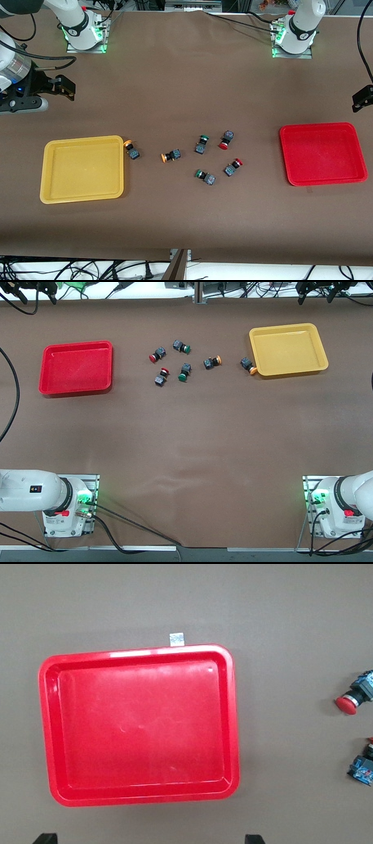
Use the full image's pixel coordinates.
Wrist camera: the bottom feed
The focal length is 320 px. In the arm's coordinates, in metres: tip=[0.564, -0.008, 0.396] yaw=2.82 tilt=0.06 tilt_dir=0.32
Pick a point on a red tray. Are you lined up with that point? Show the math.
Red tray: at (47, 727)
Where the gripper would land: (176, 728)
Error right in the image ≈ -0.223 m
Error up in the image ≈ 0.011 m
Image right, in the arm's axes = (cos(yaw), sin(yaw)) = (cos(2.82), sin(2.82)) = (-0.949, 0.316)
Image up, in the arm's axes = (-sin(yaw), cos(yaw)) = (-0.316, -0.949)
Move = error right × image right + error up × image up = -0.223 × (-0.949, 0.316) + 0.011 × (-0.316, -0.949) = (0.208, -0.081) m
New position = tip + move = (0.564, -0.008) + (0.208, -0.081) = (0.772, -0.089) m
Length of the move = √(0.208² + (-0.081)²) = 0.223 m
Lined up (within 0.02 m)? 0.223 ≥ 0.02, so no
